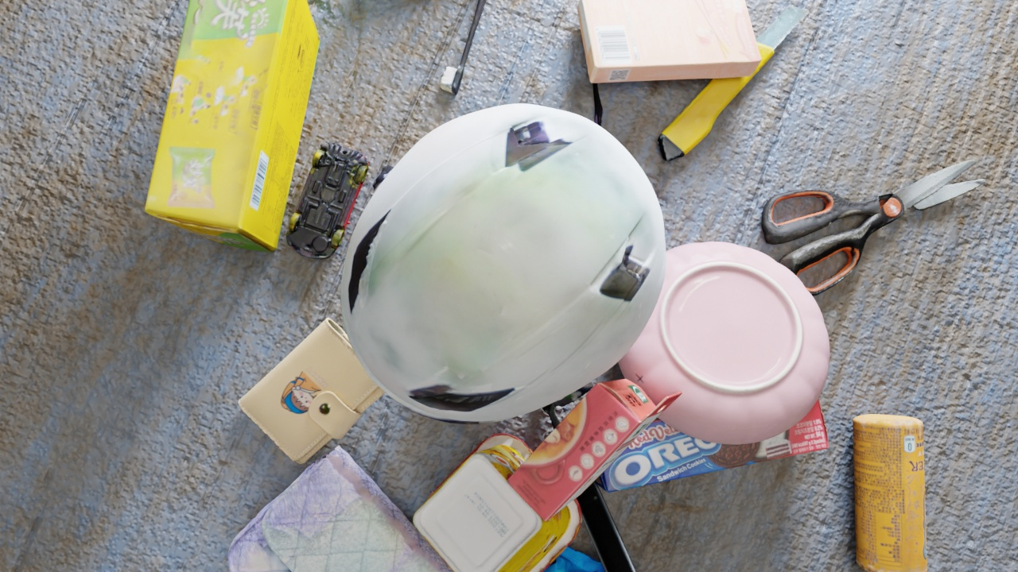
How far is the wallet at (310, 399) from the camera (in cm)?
64.4
